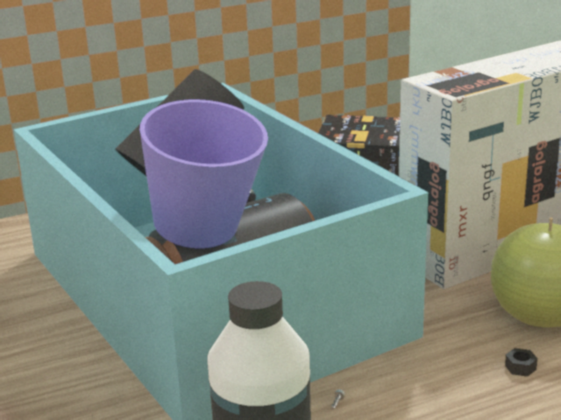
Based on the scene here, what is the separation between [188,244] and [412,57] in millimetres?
3010

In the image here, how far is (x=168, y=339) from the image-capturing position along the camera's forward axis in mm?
612

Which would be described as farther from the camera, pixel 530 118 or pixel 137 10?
pixel 137 10

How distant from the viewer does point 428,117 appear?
2.444 feet

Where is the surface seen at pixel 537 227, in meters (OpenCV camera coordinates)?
(0.192, 0.013, 0.721)

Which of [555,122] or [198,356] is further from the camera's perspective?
[555,122]

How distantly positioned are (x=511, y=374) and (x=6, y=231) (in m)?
0.49

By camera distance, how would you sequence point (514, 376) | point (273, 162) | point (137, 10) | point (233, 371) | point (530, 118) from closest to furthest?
1. point (233, 371)
2. point (514, 376)
3. point (530, 118)
4. point (273, 162)
5. point (137, 10)

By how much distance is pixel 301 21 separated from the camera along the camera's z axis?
4.058 ft

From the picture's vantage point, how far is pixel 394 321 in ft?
2.31

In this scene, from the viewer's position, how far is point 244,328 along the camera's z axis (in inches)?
20.76

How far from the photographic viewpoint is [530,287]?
27.36 inches

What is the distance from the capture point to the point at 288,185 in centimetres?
82.7

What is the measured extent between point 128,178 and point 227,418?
1.254ft

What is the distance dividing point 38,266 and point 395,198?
1.139 ft

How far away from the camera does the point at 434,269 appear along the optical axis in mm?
790

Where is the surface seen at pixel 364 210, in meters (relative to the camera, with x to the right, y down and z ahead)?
(0.056, 0.000, 0.652)
